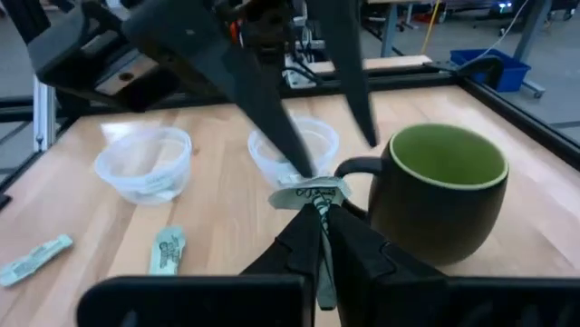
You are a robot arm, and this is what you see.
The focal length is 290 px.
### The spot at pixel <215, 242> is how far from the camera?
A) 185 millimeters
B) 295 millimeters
B

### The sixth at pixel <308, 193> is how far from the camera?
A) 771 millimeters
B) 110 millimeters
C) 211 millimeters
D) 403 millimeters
B

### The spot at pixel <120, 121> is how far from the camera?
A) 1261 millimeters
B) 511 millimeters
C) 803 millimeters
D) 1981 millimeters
B

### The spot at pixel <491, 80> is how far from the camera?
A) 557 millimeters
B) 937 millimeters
A

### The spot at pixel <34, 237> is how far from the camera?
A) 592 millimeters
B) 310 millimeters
B

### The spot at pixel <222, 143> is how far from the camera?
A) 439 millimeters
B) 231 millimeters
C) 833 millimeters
A

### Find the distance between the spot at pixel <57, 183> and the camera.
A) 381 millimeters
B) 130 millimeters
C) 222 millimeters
A

